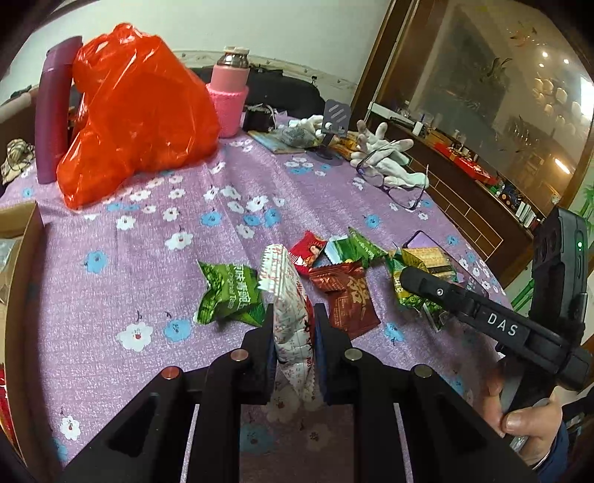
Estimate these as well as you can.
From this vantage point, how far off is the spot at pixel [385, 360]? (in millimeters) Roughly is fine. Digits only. 163
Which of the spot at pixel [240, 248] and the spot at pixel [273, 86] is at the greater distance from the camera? spot at pixel [273, 86]
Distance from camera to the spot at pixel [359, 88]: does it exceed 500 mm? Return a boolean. true
